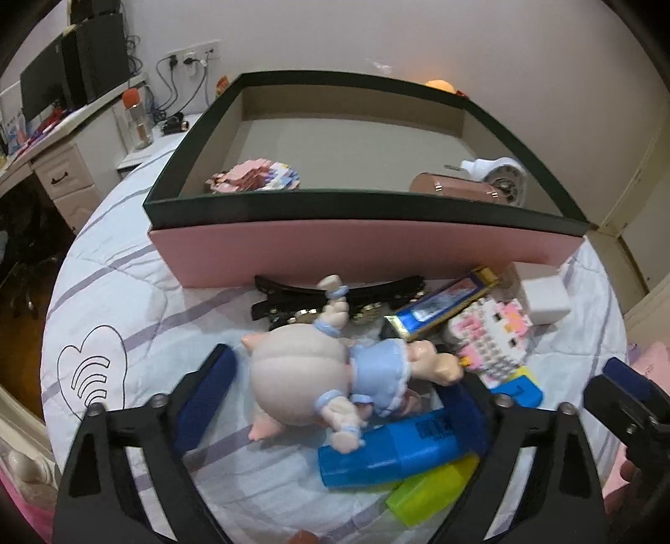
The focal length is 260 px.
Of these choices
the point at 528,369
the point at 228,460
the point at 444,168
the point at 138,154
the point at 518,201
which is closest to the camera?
the point at 228,460

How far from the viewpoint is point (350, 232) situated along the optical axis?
107 millimetres

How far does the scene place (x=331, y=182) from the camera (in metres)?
0.181

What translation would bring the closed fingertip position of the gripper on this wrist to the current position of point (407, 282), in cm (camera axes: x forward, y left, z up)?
(0.1, -4.2, 3.1)

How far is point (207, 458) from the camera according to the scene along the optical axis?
8.0cm

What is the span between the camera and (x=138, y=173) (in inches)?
7.33

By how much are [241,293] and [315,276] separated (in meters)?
0.040

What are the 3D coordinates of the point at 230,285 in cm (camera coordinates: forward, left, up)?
(12.9, 5.2, -0.5)

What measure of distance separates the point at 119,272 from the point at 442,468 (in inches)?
7.97

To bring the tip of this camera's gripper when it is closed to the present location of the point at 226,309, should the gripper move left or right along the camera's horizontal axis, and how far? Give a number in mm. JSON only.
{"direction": "left", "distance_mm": 51}

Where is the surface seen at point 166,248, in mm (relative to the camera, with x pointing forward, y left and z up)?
(102, 75, 13)

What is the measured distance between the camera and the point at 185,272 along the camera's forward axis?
0.117m

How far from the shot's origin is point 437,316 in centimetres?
11.2

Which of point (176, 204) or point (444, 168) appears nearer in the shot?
point (176, 204)

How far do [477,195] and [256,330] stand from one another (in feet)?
0.444

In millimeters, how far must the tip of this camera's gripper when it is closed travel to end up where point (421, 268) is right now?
63

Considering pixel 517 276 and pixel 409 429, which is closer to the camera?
pixel 409 429

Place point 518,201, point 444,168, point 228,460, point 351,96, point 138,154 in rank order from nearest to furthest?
point 228,460 → point 518,201 → point 444,168 → point 351,96 → point 138,154

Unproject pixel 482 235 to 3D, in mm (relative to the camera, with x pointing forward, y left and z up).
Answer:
(114, -78, 20)

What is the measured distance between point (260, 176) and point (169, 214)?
7.0 centimetres

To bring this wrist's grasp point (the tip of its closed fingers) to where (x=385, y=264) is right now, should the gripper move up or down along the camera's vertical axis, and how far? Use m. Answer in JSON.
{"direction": "up", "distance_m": 0.041}

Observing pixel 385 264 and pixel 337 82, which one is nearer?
pixel 385 264

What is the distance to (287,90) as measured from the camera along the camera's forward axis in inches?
9.09

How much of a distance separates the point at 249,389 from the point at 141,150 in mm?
1079

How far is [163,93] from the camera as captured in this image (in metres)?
0.755

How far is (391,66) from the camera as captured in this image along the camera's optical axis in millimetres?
788

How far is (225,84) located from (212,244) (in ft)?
3.496
